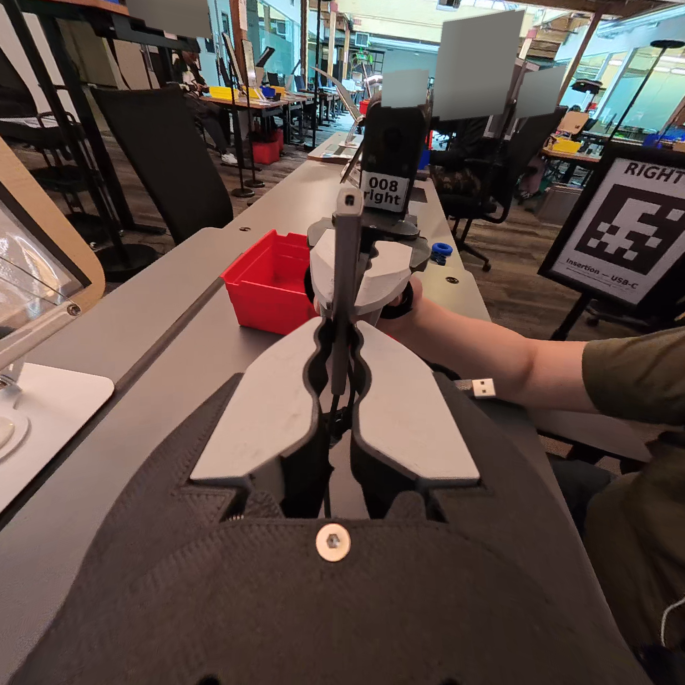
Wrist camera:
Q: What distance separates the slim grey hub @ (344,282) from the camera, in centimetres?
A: Looks like 11.1 cm.
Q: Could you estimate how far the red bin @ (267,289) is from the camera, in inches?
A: I'd say 17.2 in.
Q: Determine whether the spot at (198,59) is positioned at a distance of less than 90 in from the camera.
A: No.
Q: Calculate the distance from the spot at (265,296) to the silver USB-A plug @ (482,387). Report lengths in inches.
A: Roughly 12.9 in in a straight line.
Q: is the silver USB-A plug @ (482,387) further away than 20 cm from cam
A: Yes.
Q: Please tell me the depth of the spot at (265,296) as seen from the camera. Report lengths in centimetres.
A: Estimated at 44.9 cm.
